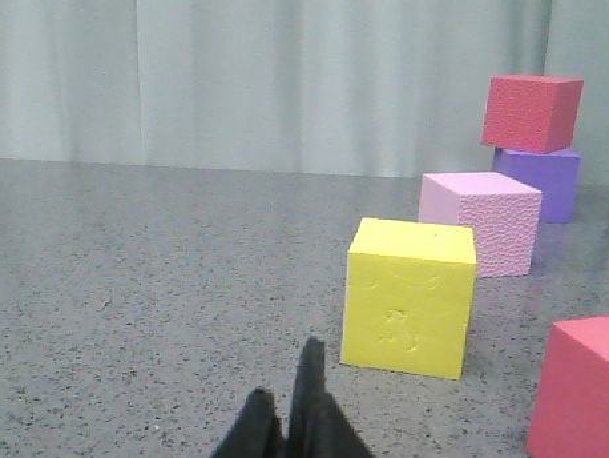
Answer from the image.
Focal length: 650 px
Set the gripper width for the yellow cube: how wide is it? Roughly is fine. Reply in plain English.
Just about 0.06 m.

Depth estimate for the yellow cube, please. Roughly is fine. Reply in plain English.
It's 0.31 m away.

